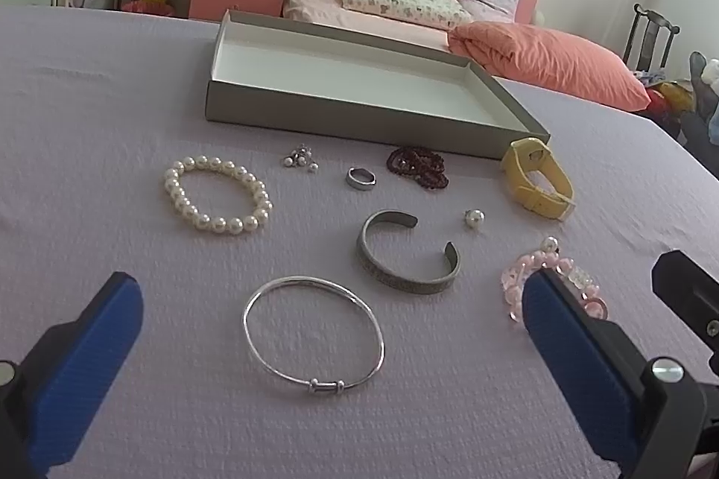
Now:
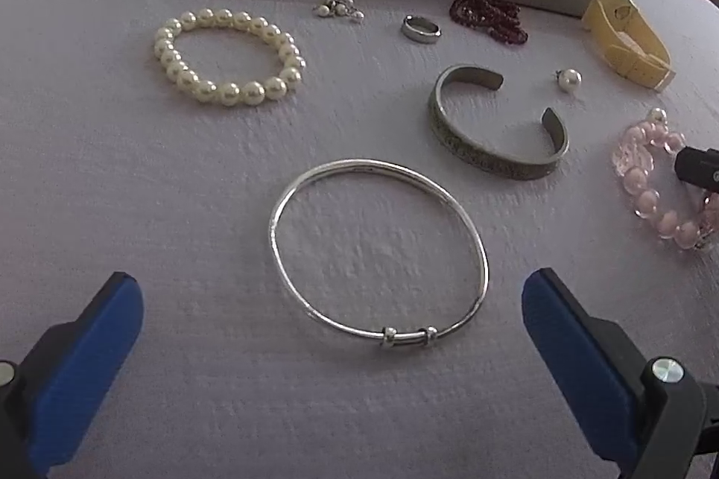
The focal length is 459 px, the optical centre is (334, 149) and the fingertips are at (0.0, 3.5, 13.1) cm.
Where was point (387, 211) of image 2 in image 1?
[319, 312]
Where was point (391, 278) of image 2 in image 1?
[318, 353]
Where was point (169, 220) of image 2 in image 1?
[178, 308]
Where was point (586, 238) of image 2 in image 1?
[466, 334]
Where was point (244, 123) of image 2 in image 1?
[228, 247]
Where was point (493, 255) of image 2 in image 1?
[389, 343]
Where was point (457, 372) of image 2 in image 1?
[357, 412]
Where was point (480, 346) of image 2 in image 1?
[373, 397]
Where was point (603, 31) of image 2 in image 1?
[514, 174]
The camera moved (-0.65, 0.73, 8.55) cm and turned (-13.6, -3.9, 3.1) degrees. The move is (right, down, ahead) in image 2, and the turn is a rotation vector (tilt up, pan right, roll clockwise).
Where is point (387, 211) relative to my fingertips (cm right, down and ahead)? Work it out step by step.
In image 1: (319, 312)
Lens distortion: small
With the camera's turn undone = (319, 312) rotated by (13.6, 3.9, -3.1) degrees = (356, 197)
Disparity in x = 356 - 387 = -31 px
Pixels from centre = 356 - 334 = 22 px
Depth = (focal length × move right - pixels from centre × move ahead) / disparity = (459 × (-0.65) - 22 × 8.55) / (-31) = (-298.35 - 188.1) / (-31) = -486.45 / (-31) = 15.7 cm
Right of the camera = (x - centre x) × depth / focal length = (387 - 334) × 15.7 / 459 = 1.8 cm
Down from the camera = (y - centre y) × depth / focal length = (211 - 149) × 15.7 / 459 = 2.1 cm
Offset = (right, down, depth) - fingertips = (1.8, 2.1, 15.7) - (0.0, 3.5, 13.1) = (1.8, -1.4, 2.6) cm
Is that point where the fingertips would close? no
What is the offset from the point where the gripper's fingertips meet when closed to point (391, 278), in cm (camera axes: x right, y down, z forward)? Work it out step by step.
In image 1: (318, 353)
Lens distortion: too large to triangulate
Estimated depth ≈ 13.6 cm
Right of the camera ≈ 1.7 cm
Down from the camera ≈ 4.0 cm
Offset = (right, down, depth) - fingertips = (1.7, 4.0, 13.6) - (0.0, 3.5, 13.1) = (1.7, 0.5, 0.5) cm
Is that point where the fingertips would close? yes
